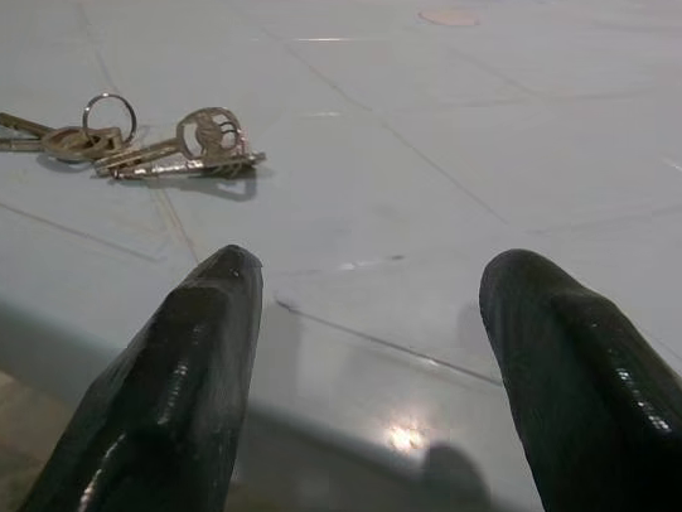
**How far off is the larger bow at [212, 134] from whoever took this picture? A rough figure will do. Reply in plain English.**
About 20 centimetres from the camera.

**How far from the camera would you say the spot at [323, 216] is? A rough figure will do. Reply in plain English.**
Approximately 17 centimetres.

**Which is further off, the spot at [436, 59] or the spot at [586, 251]? Reply in plain English.**
The spot at [436, 59] is further.

**From the viewpoint of this shot, is the spot at [516, 125] under 38 centimetres away?**
yep

**Where along the depth axis is the spot at [132, 344], counting from the camera? A rough figure will do. Reply in plain English.**
About 7 centimetres.

